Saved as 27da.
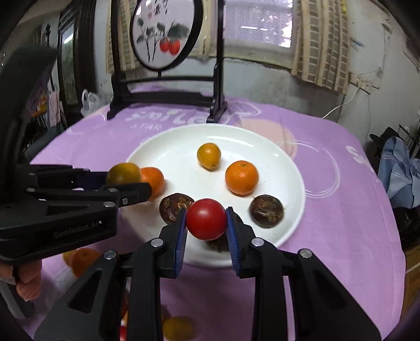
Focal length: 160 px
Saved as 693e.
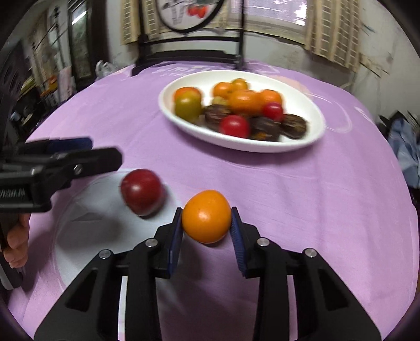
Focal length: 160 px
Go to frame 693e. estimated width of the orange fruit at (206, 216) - 1.3 inches.
